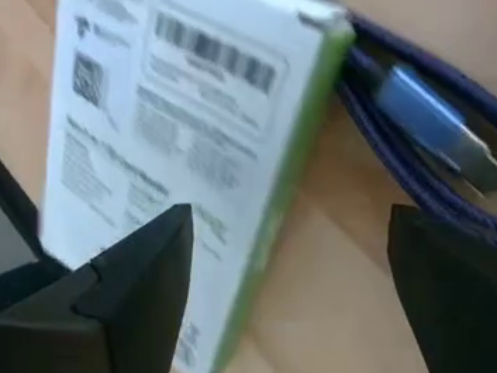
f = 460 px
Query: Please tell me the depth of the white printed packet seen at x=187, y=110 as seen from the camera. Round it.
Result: 11 centimeters
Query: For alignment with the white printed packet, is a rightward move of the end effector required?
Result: no
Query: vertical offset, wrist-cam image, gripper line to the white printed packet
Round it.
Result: 3 centimeters up
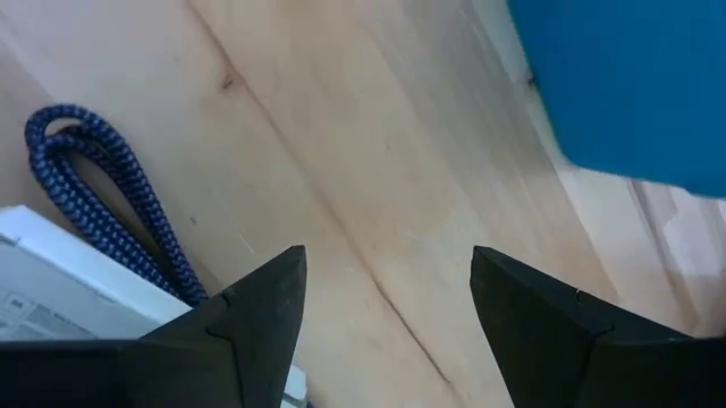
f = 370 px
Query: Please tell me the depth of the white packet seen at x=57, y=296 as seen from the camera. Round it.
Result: 8 centimeters
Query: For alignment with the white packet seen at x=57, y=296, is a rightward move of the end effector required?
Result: no
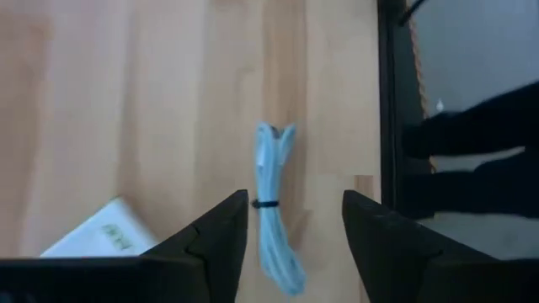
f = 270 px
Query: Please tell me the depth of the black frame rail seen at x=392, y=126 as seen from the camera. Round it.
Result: 22 centimeters
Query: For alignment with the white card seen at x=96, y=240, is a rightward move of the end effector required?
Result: no
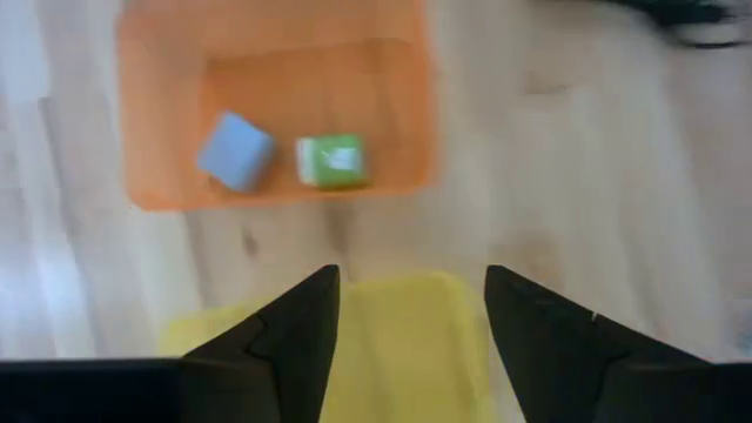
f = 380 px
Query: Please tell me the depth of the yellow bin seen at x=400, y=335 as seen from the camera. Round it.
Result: 27 centimeters
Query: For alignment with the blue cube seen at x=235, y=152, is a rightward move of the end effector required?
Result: no
